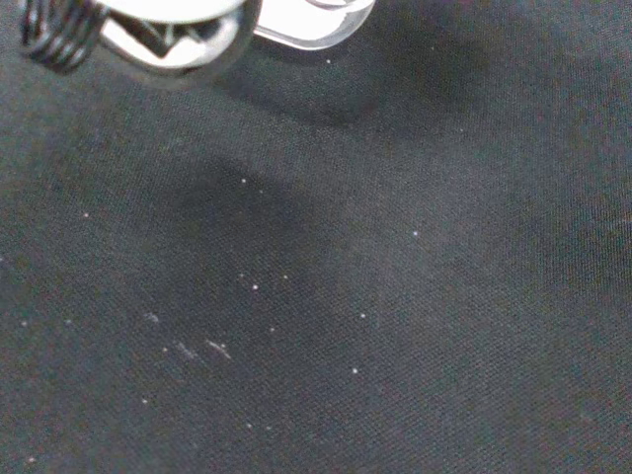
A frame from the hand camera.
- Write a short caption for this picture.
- A speckled dark fabric-like surface seen from above, with rounded parts at the top edge.
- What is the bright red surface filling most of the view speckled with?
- The surface is actually dark grey or black, and it is speckled with small pale dots.
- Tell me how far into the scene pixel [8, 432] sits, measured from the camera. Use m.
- The distance from the camera to pixel [8, 432] is 0.111 metres.
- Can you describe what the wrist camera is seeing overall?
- The view is mostly a dark, woven-looking surface dotted with small pale specks and a few light scuff marks. Rounded white and clear parts, along with a black coiled or ridged piece, poke in at the top left, probably belonging to the gripper.
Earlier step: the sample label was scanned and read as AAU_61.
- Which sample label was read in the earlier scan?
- AAU_61
